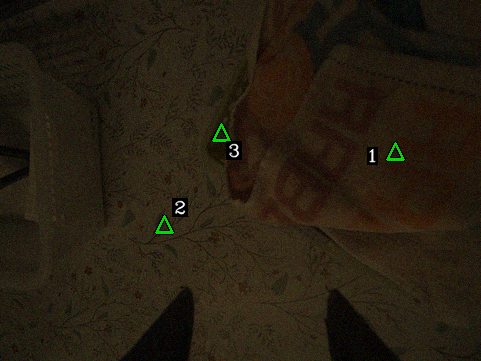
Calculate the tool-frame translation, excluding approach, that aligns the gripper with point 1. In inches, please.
Go 3.8 inches right and 1.4 inches up.
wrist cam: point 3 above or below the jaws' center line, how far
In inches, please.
Shift 1.2 inches up to line up.
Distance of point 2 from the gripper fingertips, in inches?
Something like 10.5 inches.
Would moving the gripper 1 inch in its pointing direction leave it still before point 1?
Yes.
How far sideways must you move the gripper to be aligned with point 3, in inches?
About 1.5 inches left.
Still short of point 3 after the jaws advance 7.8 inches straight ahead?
No.
